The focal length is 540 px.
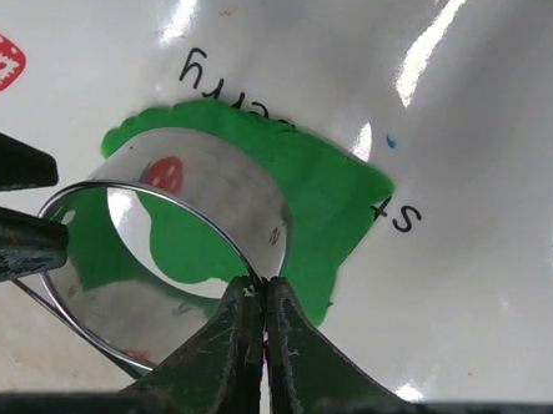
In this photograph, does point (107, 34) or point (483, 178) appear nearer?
point (483, 178)

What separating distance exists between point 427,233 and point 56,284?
0.413 ft

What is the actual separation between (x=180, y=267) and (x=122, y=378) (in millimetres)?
110

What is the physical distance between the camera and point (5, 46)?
247mm

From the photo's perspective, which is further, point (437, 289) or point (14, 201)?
point (14, 201)

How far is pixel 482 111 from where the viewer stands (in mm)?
171

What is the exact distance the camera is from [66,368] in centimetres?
34.0

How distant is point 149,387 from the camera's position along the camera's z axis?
0.074 metres

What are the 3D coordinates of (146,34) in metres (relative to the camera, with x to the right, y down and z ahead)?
(-0.051, -0.068, 0.213)

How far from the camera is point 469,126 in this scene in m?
0.174

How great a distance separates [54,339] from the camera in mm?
332

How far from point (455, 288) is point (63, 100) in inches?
7.37

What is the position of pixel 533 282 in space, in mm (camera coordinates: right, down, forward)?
(89, 26, 185)

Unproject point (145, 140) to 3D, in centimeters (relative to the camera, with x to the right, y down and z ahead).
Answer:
(-3.9, -2.0, 16.2)

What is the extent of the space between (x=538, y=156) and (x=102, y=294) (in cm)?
14.5

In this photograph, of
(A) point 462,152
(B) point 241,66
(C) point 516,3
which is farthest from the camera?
(B) point 241,66

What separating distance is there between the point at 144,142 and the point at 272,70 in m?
0.060

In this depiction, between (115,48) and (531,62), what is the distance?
0.156 metres

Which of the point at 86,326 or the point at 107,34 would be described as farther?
the point at 107,34

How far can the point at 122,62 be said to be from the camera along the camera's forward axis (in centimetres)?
22.3

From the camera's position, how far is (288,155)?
204 mm

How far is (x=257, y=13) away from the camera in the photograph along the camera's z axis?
190mm

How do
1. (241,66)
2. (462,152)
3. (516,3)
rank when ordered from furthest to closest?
(241,66) > (462,152) > (516,3)
